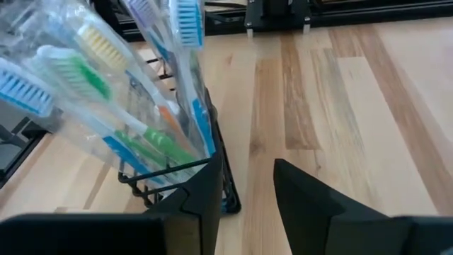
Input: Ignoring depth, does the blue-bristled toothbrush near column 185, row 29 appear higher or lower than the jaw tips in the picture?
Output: higher
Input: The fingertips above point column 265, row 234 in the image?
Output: yes
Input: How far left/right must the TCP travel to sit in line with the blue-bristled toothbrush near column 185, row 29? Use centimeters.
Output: left: 4
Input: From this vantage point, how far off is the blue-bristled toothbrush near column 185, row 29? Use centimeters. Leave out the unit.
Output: 14
